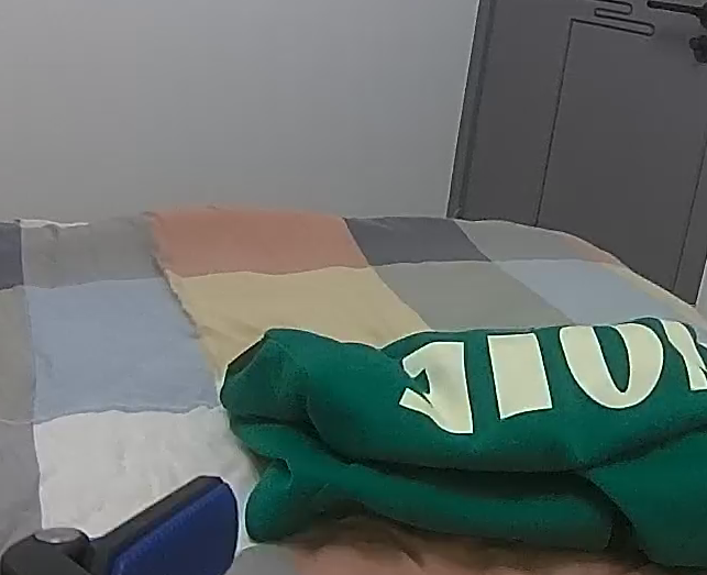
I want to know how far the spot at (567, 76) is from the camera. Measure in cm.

182.1 cm.

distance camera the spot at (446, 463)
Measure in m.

0.442 m.

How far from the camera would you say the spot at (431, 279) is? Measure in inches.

36.3 in.

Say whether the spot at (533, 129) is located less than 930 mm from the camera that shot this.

Nope.

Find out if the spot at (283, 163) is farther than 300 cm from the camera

Nope.

